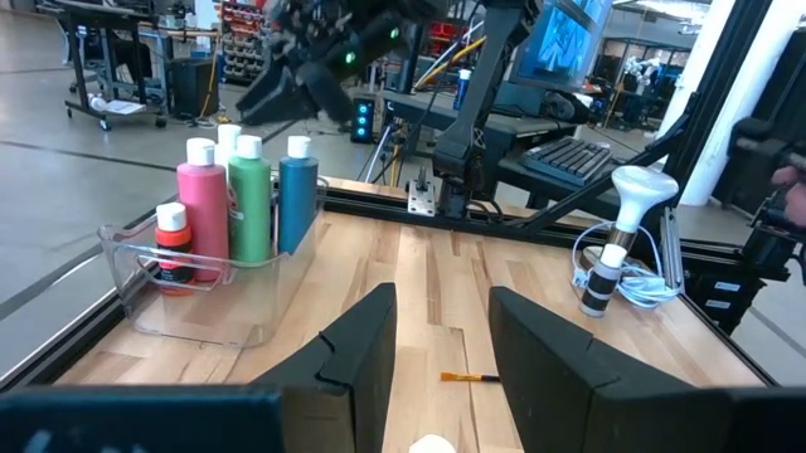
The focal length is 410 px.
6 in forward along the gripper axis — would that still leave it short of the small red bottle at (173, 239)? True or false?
true
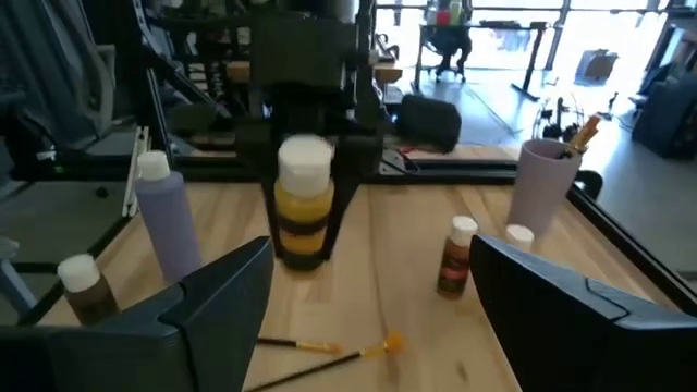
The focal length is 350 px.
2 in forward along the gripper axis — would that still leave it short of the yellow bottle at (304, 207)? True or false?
true
